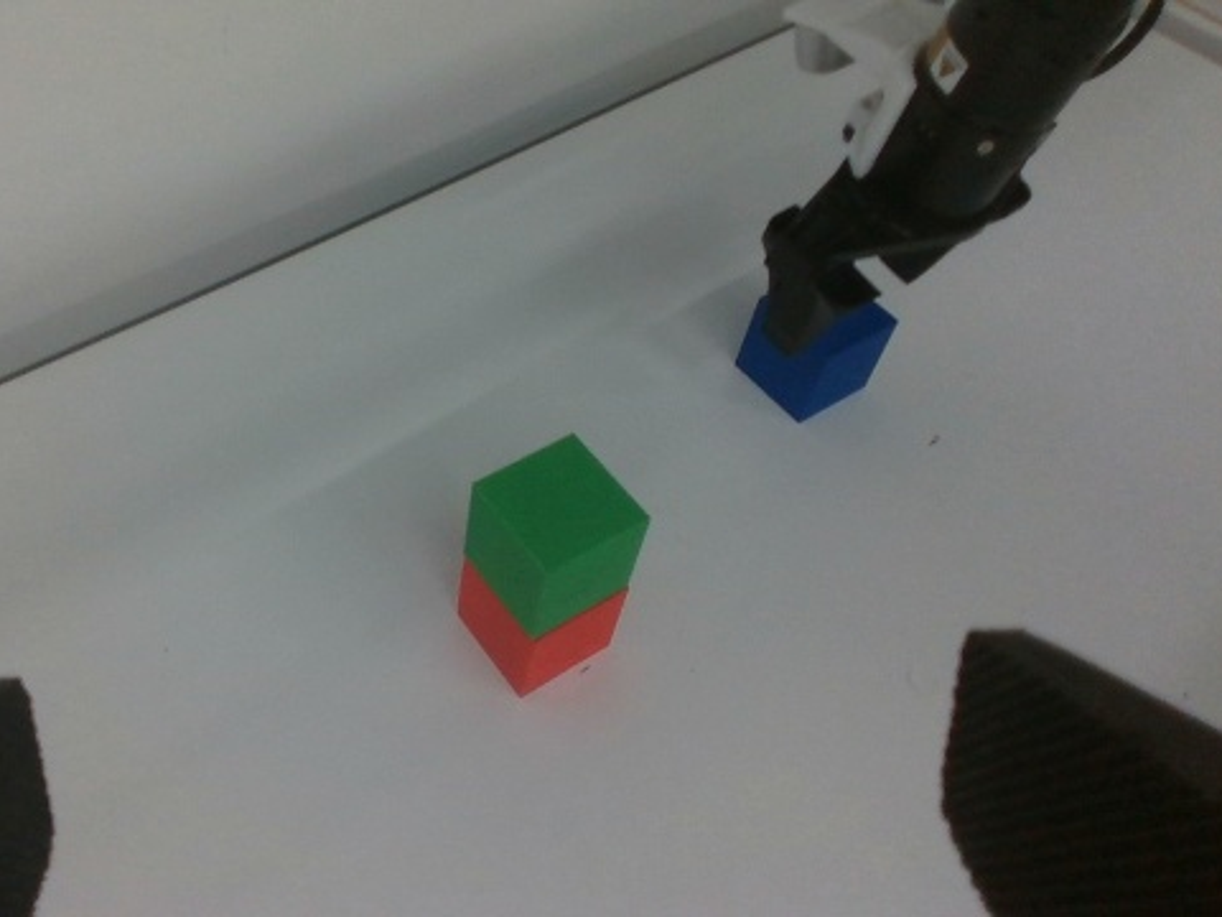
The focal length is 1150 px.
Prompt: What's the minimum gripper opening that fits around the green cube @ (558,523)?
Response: 7 cm.

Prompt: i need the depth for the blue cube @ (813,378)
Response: 59 cm.

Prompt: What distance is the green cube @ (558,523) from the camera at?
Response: 43 cm.

